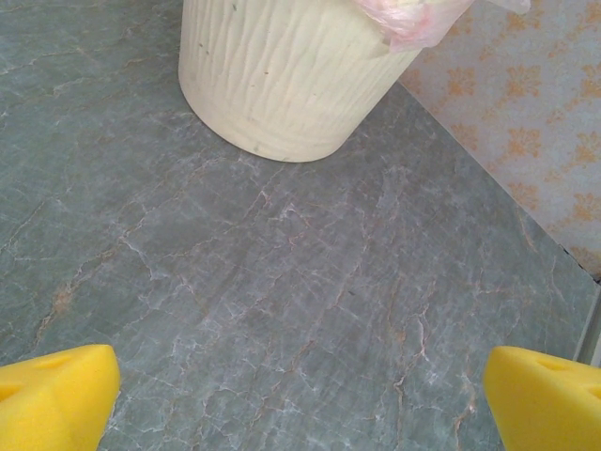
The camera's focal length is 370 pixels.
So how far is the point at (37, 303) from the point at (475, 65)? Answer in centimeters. 65.4 cm or so.
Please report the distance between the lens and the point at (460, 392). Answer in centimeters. Roughly 34.5 cm from the viewpoint.
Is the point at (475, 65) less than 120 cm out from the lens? Yep.
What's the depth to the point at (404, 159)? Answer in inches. Close to 19.7 in.
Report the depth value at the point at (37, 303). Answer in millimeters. 250 mm, roughly.
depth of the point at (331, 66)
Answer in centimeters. 29.5 cm or so.
